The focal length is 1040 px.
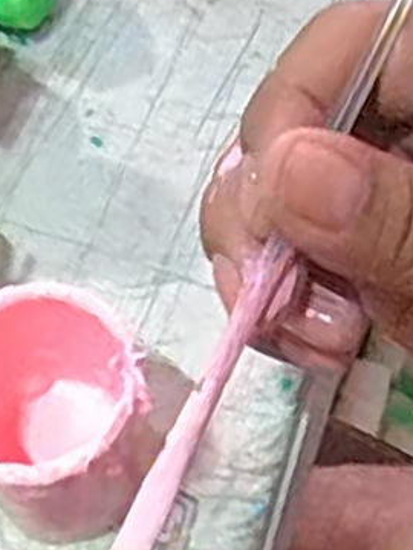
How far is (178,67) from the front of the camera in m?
0.382

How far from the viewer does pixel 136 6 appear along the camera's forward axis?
398 mm

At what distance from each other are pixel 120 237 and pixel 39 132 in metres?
0.054

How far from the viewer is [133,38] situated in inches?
15.35

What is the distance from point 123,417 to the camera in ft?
0.829

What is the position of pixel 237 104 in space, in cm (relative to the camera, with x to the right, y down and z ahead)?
(1.1, -6.2, 37.2)

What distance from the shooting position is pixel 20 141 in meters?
0.368

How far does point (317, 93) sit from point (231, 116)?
17.1cm

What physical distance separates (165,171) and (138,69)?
0.048m

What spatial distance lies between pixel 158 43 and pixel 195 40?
0.014 meters

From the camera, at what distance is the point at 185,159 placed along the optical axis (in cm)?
36.1

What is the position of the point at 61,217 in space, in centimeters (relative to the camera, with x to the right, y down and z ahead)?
(-4.9, -2.0, 35.2)

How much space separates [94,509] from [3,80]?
16.6cm

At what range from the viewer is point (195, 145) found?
364 millimetres

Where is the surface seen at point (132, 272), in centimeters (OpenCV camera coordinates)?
(-2.4, -0.1, 34.2)

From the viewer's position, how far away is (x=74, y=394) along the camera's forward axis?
0.301 metres

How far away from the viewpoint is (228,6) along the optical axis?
0.396m
